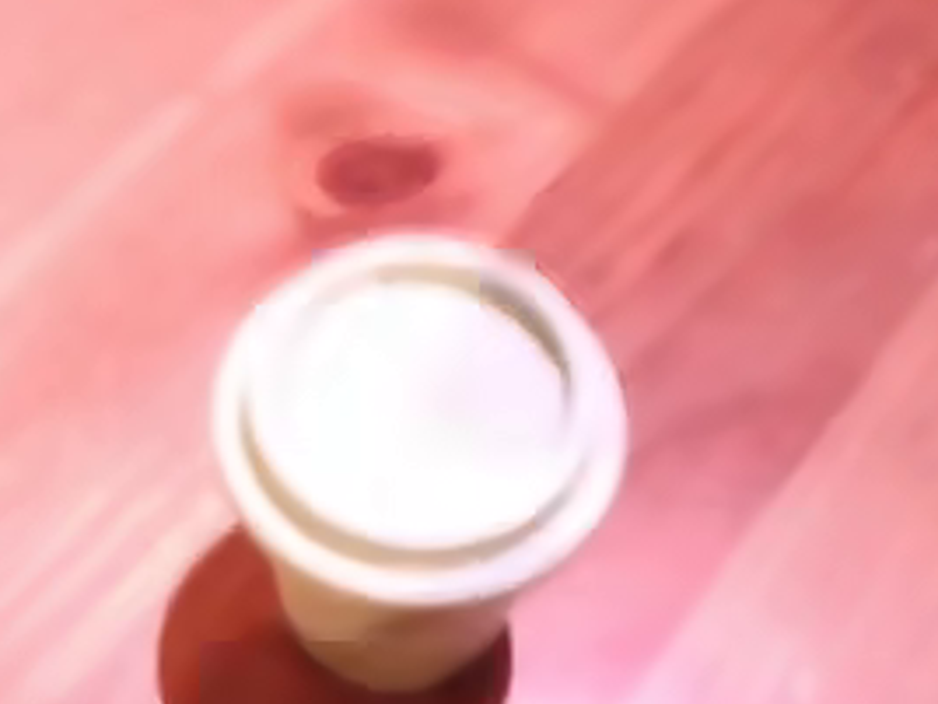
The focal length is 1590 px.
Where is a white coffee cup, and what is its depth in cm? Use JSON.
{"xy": [418, 404], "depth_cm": 13.9}
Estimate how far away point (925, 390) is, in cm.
19.0
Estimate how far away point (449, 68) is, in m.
0.21
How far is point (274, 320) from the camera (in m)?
0.14
